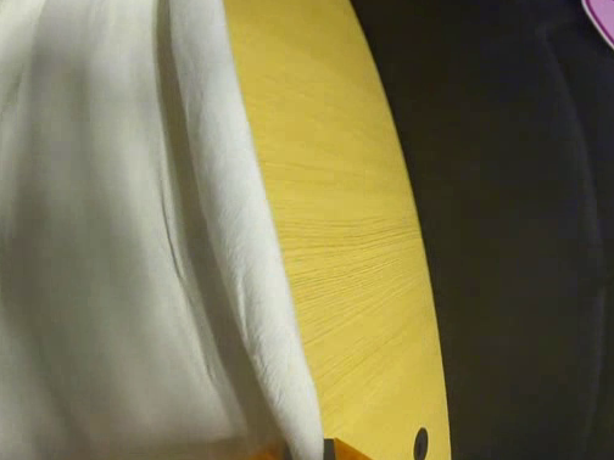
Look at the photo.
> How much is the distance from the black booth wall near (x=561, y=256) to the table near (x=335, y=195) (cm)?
29.4 centimeters
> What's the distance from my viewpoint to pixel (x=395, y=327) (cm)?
43.6 centimeters
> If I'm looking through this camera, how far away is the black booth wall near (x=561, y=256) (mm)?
411 millimeters
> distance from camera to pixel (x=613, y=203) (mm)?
351 millimeters
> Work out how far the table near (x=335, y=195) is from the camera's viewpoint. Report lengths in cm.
38.9 centimeters
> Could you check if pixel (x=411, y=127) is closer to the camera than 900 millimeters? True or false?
true
